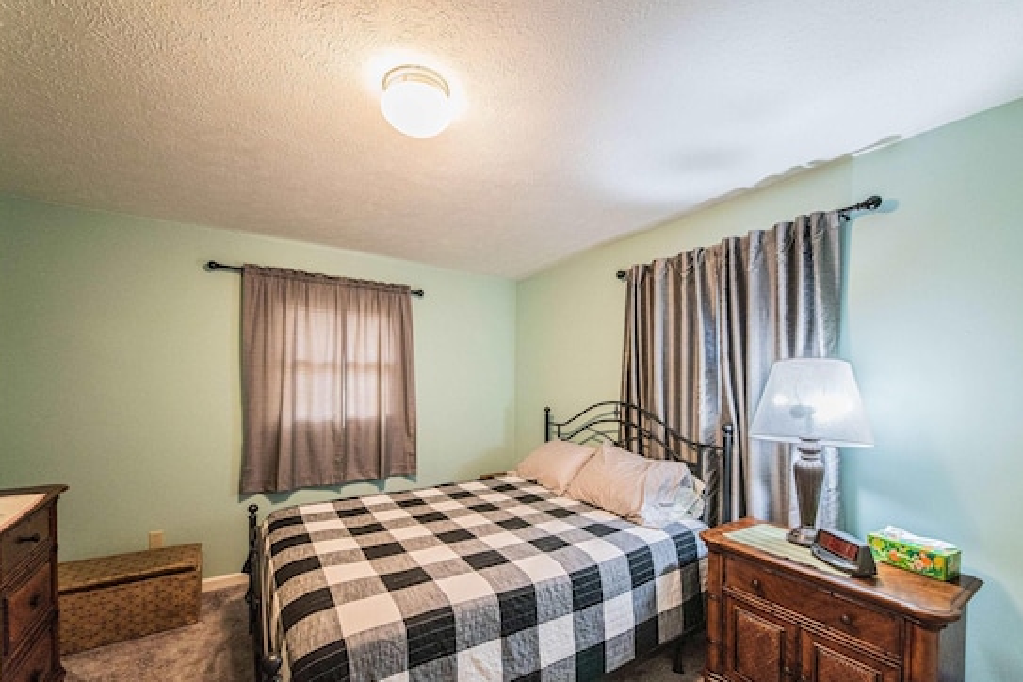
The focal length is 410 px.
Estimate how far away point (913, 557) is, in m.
1.477
